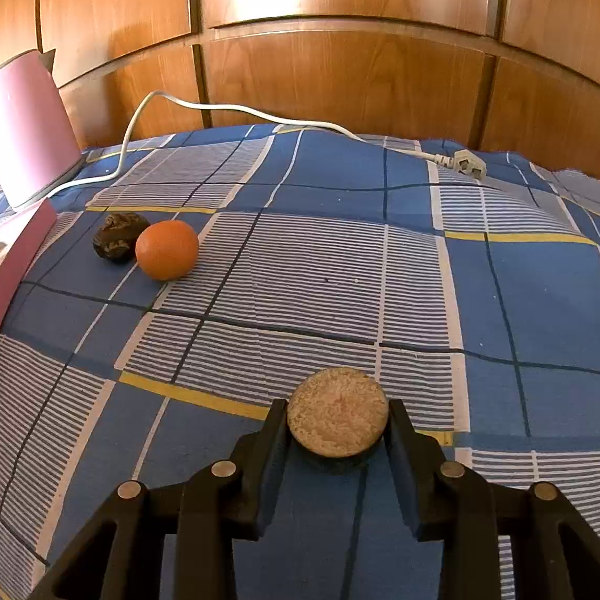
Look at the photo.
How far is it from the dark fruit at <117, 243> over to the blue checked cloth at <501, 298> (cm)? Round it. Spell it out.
twenty-six centimetres
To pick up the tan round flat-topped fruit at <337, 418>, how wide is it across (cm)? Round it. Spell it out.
three centimetres
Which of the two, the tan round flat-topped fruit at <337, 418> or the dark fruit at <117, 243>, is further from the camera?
the dark fruit
